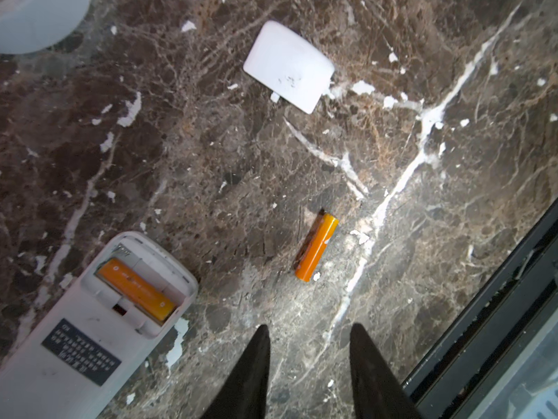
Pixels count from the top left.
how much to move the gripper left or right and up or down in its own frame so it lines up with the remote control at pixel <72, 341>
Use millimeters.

left by 124 mm, then down by 30 mm

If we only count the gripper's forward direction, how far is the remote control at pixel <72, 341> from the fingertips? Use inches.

0.8 in

